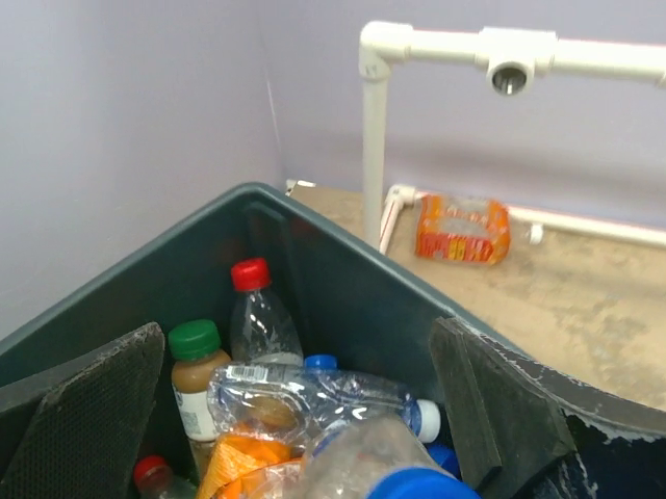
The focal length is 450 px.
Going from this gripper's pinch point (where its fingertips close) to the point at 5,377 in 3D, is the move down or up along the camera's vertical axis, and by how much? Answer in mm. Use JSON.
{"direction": "down", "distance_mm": 58}

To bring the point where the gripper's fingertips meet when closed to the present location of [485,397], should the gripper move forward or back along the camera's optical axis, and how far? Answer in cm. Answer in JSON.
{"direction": "back", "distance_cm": 4.2}

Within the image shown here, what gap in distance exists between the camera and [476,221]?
69.7cm

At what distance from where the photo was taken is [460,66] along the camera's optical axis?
0.64m

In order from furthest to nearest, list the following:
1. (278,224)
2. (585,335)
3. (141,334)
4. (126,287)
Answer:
(585,335) → (278,224) → (126,287) → (141,334)

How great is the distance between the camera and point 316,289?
0.39m

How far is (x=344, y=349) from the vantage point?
0.41m

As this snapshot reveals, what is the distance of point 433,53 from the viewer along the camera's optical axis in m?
0.41

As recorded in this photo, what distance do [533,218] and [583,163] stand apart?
0.11m

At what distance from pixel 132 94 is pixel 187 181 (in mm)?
146

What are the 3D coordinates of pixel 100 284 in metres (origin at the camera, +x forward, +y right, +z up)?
(0.310, -0.162, -0.024)

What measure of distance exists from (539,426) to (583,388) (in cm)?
1.7

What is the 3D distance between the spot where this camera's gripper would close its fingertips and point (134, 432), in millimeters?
58

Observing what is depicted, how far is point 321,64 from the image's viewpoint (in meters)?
0.69

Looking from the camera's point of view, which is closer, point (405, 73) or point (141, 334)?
point (141, 334)

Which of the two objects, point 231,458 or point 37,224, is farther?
point 37,224

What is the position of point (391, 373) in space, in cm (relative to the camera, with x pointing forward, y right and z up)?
(36.7, 4.8, -10.2)

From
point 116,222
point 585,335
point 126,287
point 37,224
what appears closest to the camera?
point 126,287

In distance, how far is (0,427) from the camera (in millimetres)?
68

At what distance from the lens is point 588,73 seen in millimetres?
384

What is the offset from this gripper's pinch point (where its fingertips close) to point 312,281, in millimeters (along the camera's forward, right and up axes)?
(238, -9, -2)

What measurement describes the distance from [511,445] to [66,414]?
90 millimetres

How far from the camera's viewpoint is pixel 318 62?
27.14 inches

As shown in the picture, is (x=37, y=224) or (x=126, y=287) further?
(x=37, y=224)

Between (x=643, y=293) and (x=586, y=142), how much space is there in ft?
0.79

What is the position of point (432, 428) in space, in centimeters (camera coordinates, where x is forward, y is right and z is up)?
(34.7, 7.7, -13.9)

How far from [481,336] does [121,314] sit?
0.29m
